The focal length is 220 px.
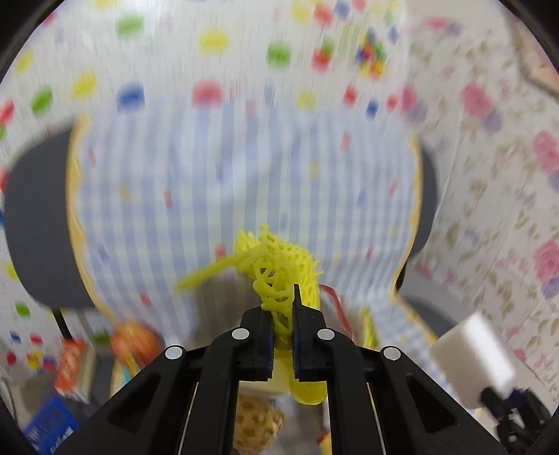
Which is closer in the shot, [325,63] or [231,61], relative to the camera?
[231,61]

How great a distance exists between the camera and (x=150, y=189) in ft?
0.663

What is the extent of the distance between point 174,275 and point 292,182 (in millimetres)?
188

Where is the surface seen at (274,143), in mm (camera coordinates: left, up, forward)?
(8, 115, 245)

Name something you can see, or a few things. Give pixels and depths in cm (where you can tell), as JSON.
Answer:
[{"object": "yellow foam net", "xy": [280, 270]}, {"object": "apple", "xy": [135, 341], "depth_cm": 22.7}]

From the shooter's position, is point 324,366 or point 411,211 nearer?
point 324,366

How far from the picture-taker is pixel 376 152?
31.1 cm

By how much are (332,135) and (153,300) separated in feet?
1.110

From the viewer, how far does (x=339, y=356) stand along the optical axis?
0.203 feet

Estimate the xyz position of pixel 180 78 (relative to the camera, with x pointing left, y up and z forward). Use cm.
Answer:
(15.1, 23.9, 23.1)

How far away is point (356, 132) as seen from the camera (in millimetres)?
296

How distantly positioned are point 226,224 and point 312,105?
30.2 centimetres

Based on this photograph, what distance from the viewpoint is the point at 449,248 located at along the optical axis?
501 mm

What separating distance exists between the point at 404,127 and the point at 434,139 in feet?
0.369

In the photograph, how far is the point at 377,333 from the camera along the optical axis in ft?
1.140

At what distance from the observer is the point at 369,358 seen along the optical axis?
0.066 meters

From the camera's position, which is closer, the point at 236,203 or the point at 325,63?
the point at 236,203

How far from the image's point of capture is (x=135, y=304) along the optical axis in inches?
9.47
